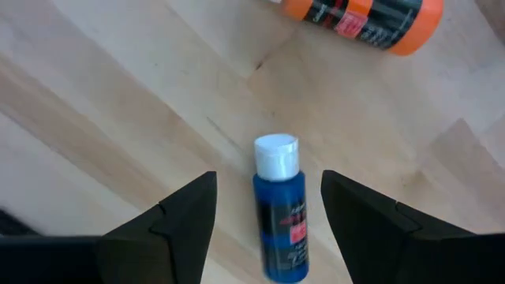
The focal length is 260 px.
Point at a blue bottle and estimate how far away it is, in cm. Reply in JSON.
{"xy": [279, 177], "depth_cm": 15.2}
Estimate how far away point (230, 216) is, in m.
0.190
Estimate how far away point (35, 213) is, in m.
0.186
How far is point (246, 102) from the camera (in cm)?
16.6
